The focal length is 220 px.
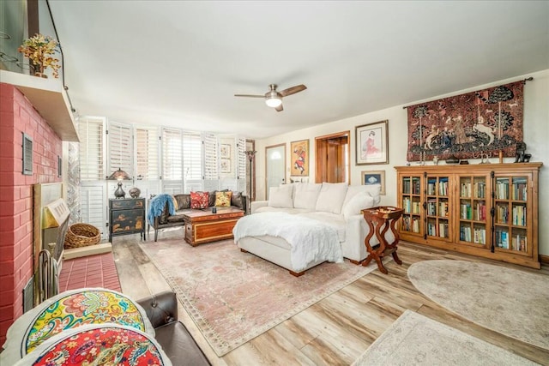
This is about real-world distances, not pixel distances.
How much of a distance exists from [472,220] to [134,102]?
575 cm

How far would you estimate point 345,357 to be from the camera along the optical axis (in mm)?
1499

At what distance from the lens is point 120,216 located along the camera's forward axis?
422 cm

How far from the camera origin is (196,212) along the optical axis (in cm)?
453

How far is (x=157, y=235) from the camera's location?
181 inches

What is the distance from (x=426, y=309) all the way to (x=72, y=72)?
473 centimetres

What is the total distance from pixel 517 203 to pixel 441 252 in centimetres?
115

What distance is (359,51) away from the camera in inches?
94.5

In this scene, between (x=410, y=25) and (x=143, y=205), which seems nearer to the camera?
(x=410, y=25)

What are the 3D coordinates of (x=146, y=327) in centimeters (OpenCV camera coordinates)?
(-51, 57, 89)

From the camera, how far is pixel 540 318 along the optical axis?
6.20ft

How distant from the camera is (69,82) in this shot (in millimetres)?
3125

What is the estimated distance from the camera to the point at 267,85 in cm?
327

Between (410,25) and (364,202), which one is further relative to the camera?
(364,202)

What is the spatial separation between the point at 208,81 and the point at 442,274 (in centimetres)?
388

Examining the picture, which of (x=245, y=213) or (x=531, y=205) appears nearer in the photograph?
(x=531, y=205)

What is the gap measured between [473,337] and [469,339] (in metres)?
0.05

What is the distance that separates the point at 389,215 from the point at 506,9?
210cm

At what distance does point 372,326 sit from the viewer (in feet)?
5.90

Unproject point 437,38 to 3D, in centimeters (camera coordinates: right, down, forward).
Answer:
(160, -142, 219)

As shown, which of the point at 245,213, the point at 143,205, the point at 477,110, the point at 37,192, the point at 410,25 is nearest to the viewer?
the point at 37,192

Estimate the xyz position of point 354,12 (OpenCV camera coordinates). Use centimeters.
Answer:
(66, -141, 185)

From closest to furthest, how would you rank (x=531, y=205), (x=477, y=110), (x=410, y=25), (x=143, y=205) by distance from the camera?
(x=410, y=25)
(x=531, y=205)
(x=477, y=110)
(x=143, y=205)
